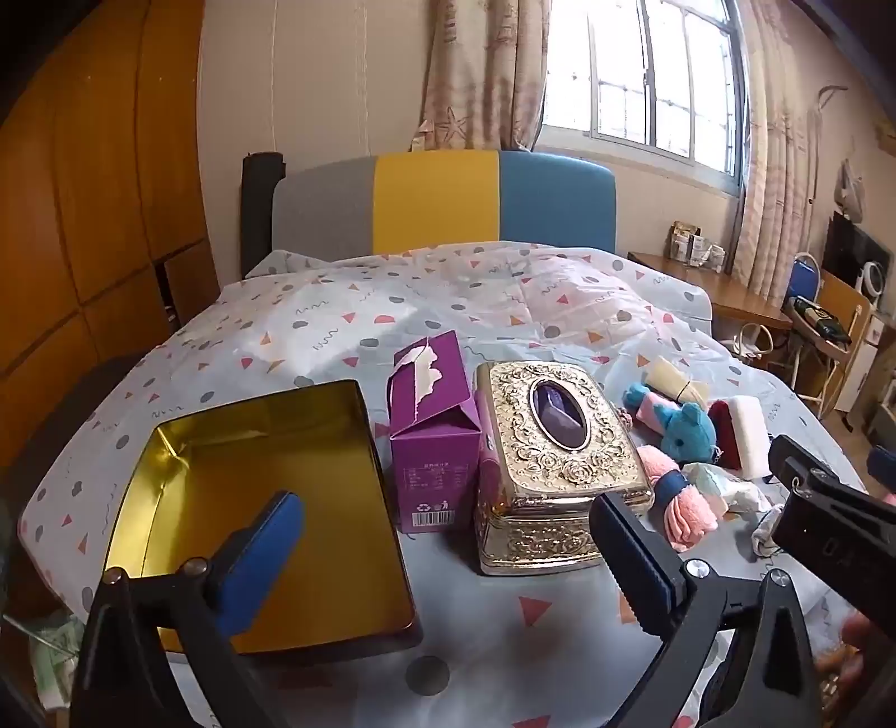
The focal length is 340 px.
**Question:** For my lab report, what is the width of the purple box?
**Answer:** 2.3 in

**Question:** The purple box, length end to end?
**Answer:** 6.3 in

**Question:** Now find how far the purple box at (434,433) is from the gold metal tray at (210,469).
**Answer:** 11.6 in

**Question:** Which sits closer to the camera, the gold metal tray at (210,469) or the purple box, in this frame?
**Answer:** The purple box

**Question:** What's the z-distance of the blue plush toy from the camera?
**Answer:** 12.3 in

